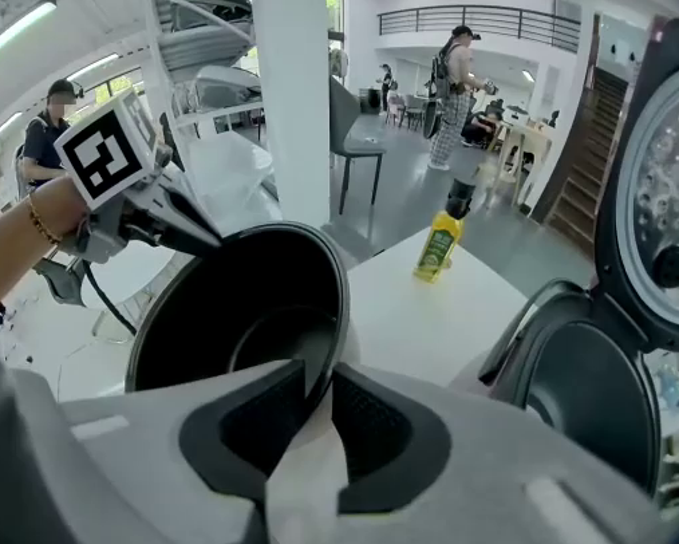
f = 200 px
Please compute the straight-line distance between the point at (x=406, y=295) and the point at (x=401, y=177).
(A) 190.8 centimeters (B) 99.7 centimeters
A
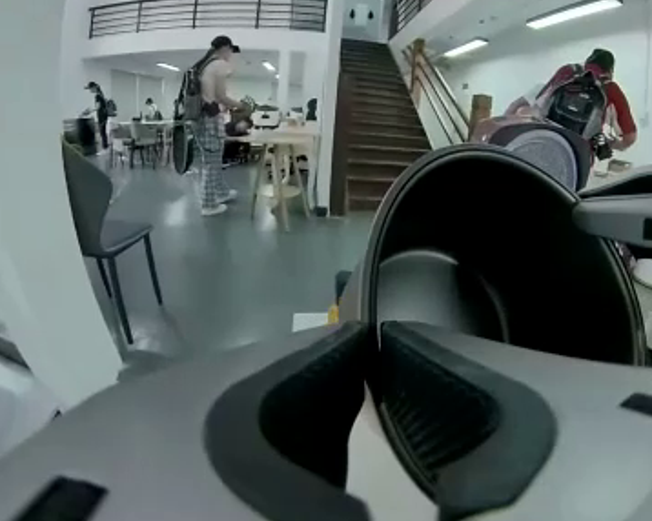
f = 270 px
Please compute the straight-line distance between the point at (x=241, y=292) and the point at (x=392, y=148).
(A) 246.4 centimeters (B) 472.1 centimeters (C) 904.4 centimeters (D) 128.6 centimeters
A
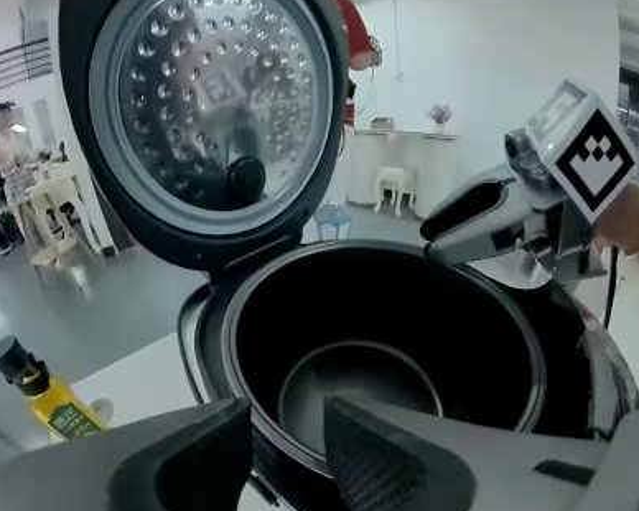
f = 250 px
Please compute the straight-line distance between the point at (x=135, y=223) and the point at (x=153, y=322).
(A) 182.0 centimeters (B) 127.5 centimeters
B
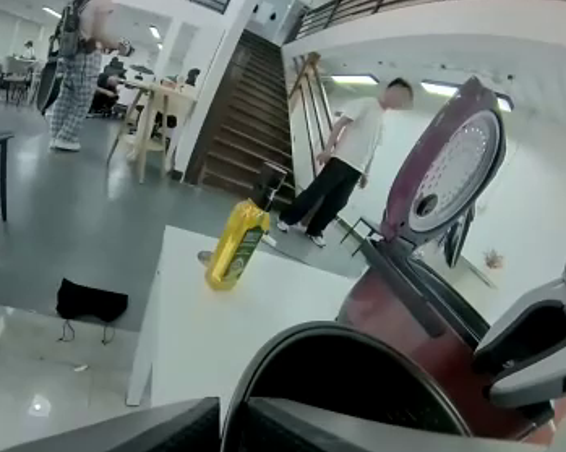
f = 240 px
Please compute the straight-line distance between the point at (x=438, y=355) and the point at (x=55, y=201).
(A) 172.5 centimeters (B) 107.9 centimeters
A
